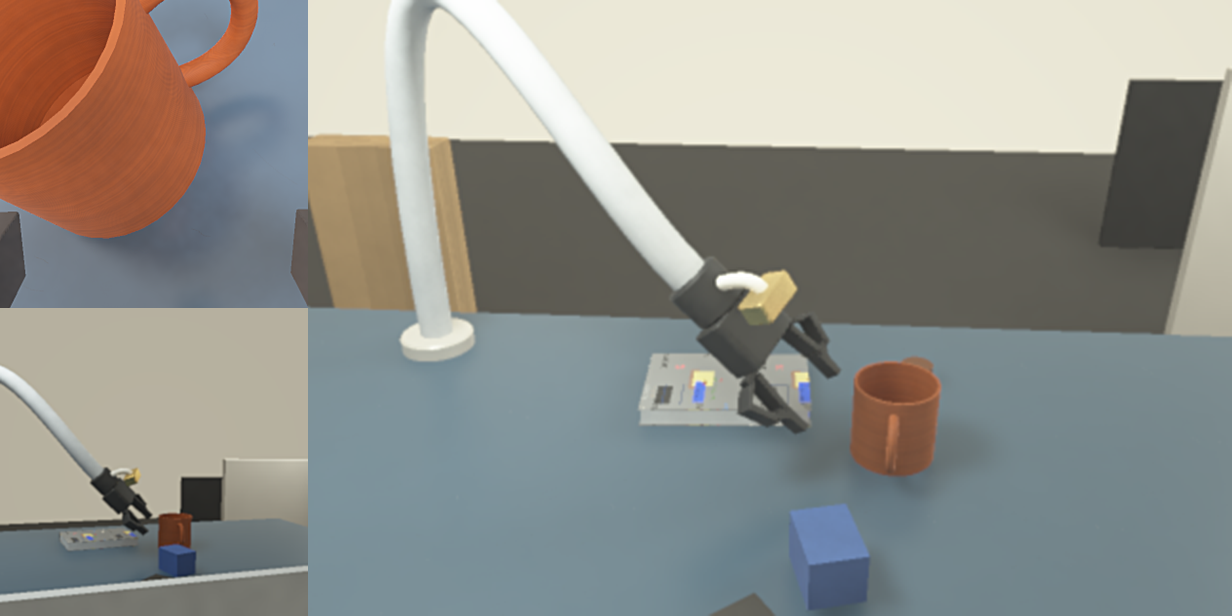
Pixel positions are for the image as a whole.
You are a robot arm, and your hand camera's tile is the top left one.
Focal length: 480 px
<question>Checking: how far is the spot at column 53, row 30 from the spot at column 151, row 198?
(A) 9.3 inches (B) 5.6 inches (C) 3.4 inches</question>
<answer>C</answer>
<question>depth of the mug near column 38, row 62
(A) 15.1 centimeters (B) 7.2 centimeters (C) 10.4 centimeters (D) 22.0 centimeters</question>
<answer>D</answer>
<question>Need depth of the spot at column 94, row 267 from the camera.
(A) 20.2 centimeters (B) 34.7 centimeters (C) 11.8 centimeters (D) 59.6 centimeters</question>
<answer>A</answer>
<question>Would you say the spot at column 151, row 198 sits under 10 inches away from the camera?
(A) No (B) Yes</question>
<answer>B</answer>
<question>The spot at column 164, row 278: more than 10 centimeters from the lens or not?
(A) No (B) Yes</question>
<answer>B</answer>
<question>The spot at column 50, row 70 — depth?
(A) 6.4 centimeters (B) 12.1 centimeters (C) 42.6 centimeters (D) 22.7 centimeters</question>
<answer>D</answer>
